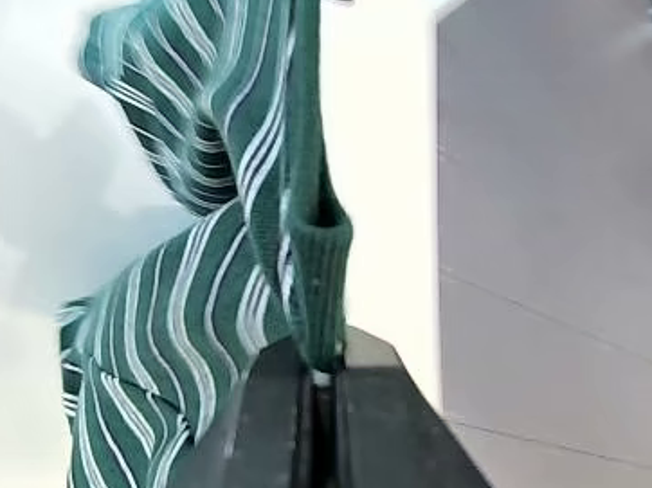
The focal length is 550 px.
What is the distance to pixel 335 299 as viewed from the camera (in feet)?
0.256

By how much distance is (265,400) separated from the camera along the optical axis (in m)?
0.072

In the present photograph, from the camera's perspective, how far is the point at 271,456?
0.066 metres

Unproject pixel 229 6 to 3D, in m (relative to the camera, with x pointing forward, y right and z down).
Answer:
(0.137, -0.023, -0.057)

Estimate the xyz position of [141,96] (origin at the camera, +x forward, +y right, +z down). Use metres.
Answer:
(0.198, -0.065, -0.051)

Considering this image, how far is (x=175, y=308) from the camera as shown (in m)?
0.154

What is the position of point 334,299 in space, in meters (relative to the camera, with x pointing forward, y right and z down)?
(0.078, 0.001, 0.008)

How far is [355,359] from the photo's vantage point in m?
0.078

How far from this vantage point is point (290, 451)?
0.066 meters

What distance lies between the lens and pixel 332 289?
7.7 centimetres

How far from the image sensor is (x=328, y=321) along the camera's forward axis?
0.078m

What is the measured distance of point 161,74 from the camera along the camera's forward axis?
0.596ft
